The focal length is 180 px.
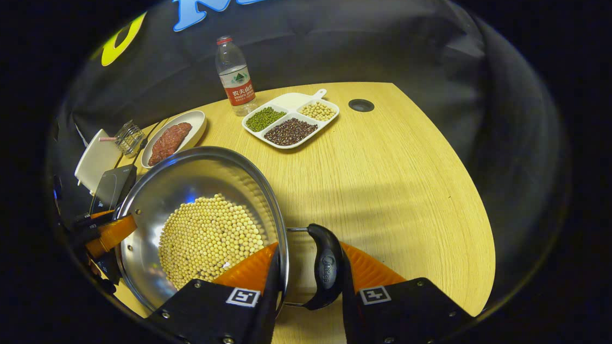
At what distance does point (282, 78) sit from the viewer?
41.3 centimetres

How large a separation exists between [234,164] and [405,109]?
35.3 centimetres

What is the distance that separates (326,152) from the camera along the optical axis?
0.842 feet

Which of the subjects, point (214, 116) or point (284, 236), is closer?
point (284, 236)

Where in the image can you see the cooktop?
(112,188)

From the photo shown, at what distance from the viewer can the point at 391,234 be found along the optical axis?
0.539ft

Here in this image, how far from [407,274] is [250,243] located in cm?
17.8

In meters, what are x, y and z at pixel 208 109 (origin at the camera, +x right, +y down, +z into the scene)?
(-0.292, -0.216, 0.433)

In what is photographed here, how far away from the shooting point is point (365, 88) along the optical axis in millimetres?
384

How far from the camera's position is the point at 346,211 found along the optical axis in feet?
0.629

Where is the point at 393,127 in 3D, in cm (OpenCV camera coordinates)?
(15.7, -9.1, 27.4)

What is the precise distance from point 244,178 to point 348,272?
5.99 inches

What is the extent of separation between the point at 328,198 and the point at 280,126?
0.565ft

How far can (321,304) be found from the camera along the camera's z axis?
87 millimetres

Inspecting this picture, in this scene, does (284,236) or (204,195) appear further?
(204,195)

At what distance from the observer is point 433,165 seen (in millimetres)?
211

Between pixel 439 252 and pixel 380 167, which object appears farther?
pixel 380 167

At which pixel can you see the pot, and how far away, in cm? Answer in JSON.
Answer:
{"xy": [191, 182], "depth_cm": 21.6}

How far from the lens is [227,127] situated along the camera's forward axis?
34.8 centimetres
